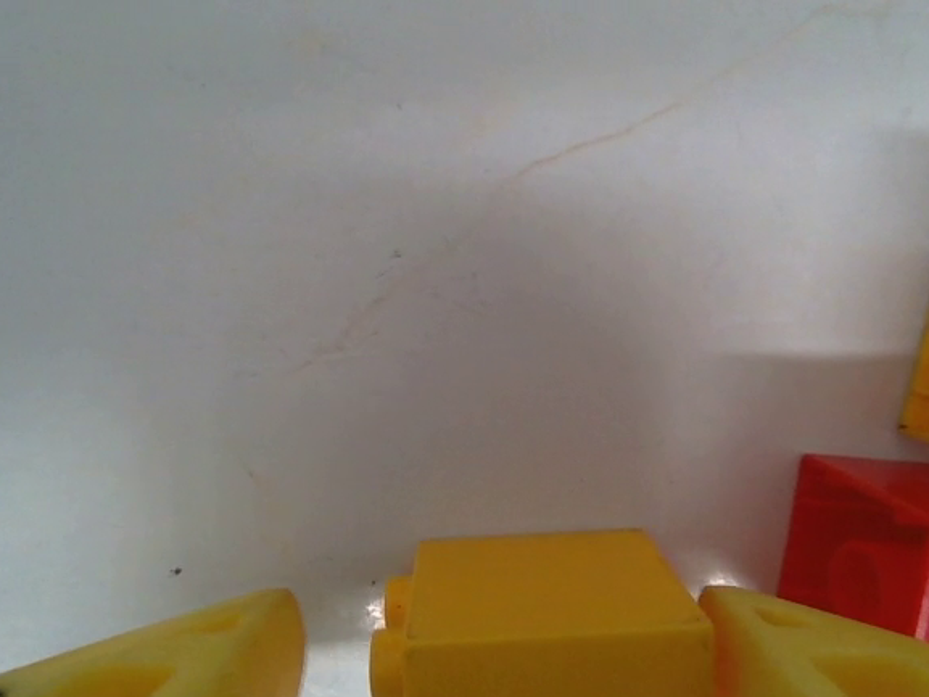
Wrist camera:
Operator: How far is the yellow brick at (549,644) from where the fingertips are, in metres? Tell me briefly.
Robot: 0.020 m, roughly.
